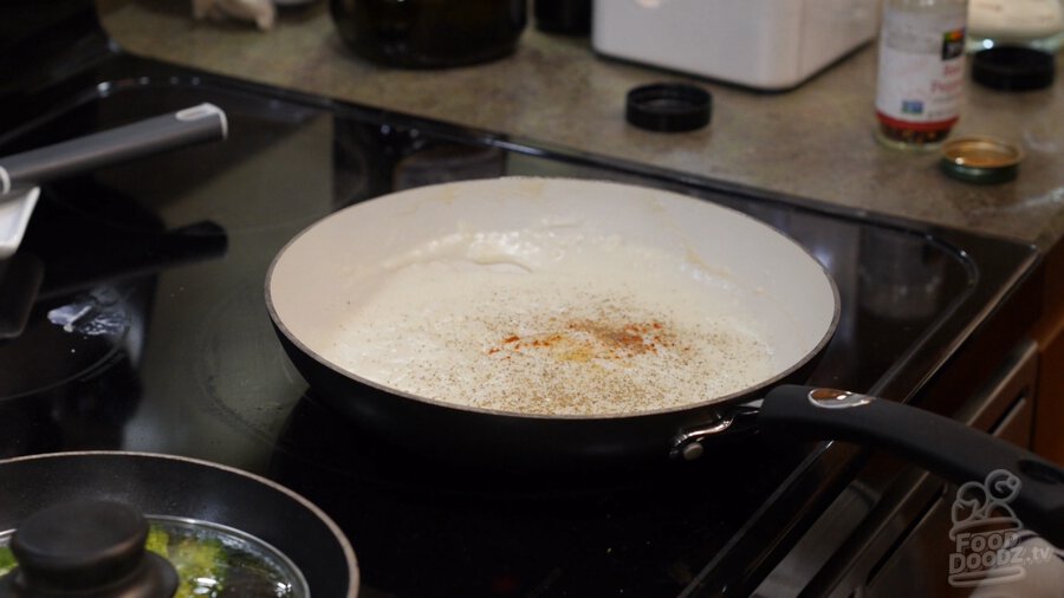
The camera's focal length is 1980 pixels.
What size is the white ceramic pan interior seen at (526, 258) along its longest edge? In mm, please.
271

dist the black jar lid seen at (669, 106) to the white gravy in pan seen at (553, 326)? In mm, please.
290

Estimate depth: the white ceramic pan interior seen at (526, 258). In mm, please.
981

